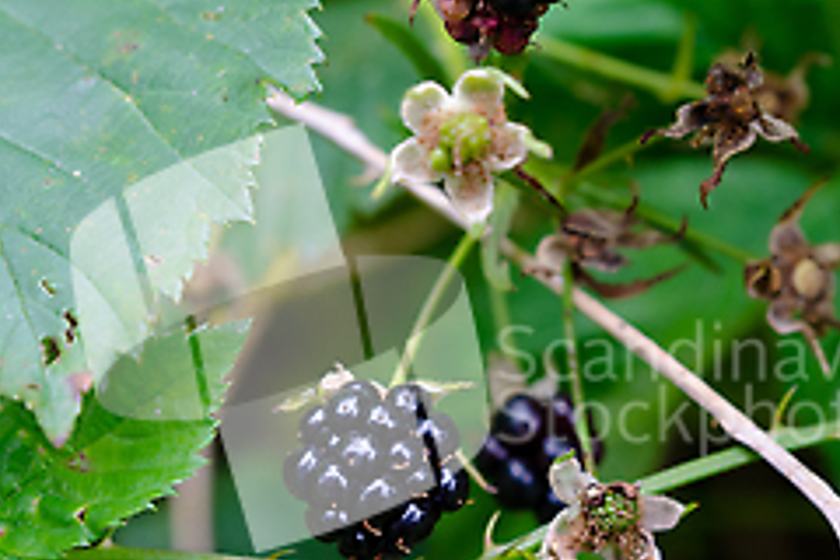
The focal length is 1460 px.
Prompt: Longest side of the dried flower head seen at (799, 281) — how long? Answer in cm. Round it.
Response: 2 cm

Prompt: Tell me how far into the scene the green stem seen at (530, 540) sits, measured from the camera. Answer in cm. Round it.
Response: 14 cm

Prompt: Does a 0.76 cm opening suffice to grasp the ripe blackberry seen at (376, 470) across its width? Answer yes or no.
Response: no

